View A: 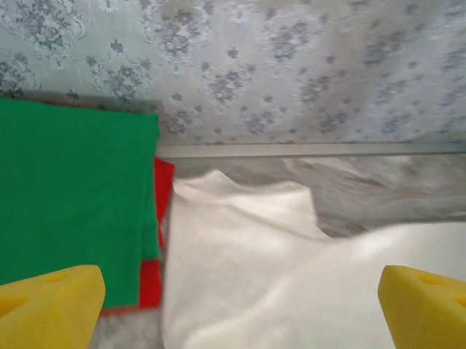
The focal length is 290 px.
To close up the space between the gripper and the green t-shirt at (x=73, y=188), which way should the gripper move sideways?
left
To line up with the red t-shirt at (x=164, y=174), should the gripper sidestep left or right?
left
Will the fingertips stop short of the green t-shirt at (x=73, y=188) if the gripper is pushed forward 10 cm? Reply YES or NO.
YES
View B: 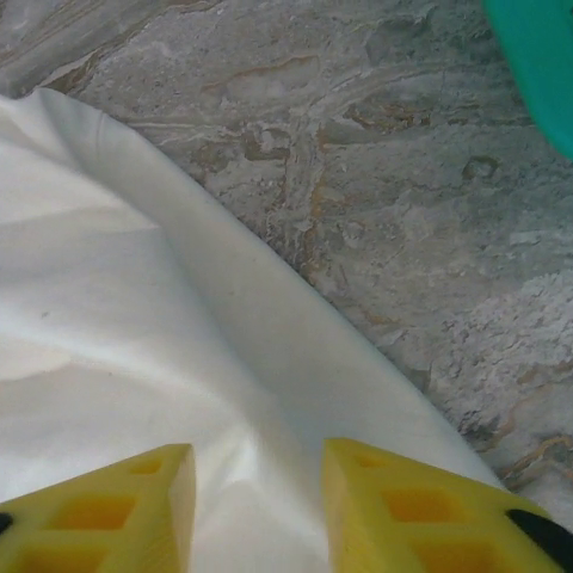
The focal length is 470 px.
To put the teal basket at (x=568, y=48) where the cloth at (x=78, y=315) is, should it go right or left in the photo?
left
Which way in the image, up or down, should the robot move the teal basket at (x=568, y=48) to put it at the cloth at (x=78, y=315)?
down
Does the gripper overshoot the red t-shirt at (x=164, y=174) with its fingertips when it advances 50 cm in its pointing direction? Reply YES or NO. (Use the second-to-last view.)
YES
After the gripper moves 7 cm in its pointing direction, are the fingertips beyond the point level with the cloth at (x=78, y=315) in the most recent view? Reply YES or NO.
NO
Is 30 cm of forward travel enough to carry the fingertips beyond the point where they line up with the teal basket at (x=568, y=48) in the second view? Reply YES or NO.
YES
